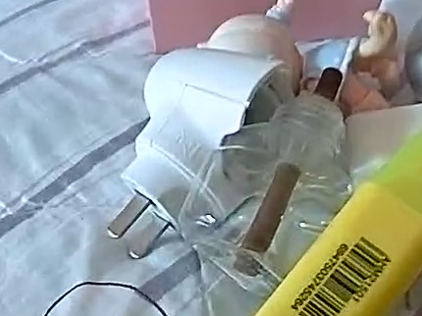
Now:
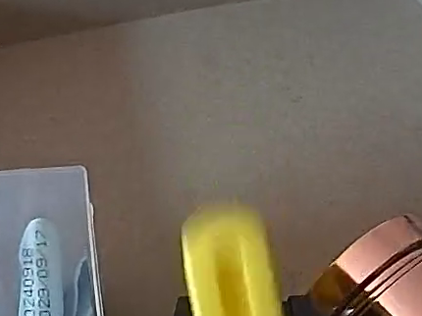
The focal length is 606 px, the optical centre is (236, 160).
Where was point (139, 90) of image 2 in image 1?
out of view
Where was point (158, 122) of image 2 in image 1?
out of view
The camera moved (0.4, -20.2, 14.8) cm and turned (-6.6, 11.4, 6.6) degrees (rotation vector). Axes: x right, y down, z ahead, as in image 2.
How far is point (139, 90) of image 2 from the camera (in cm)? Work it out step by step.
Same point in image 1: out of view, so can't triangulate
Depth by eye ≈ 24.9 cm
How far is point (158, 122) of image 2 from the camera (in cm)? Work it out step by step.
Same point in image 1: out of view, so can't triangulate
Depth by eye ≈ 23.6 cm
